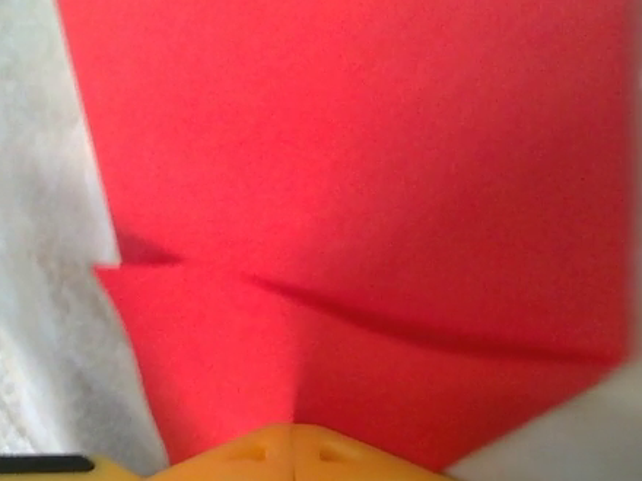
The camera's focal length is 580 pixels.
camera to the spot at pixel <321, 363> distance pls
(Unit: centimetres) About 8.3 cm.
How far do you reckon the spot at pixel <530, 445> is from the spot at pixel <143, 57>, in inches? About 3.2 in.
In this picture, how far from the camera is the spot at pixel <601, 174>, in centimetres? About 5.2 cm.
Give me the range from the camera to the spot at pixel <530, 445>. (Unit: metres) About 0.064 m.
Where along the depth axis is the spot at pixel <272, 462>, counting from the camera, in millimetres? About 77 mm.
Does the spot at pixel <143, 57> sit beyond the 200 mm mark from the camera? No.
